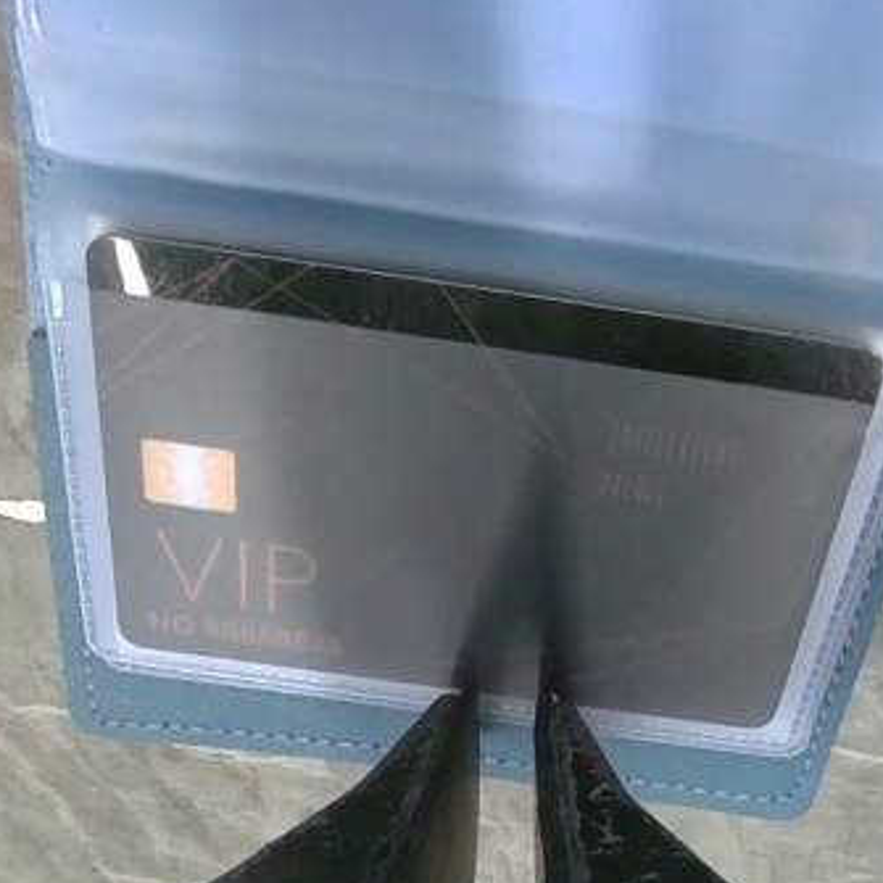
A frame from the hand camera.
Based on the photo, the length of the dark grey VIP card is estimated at 8.5 cm.
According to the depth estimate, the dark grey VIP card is 12.7 cm from the camera.
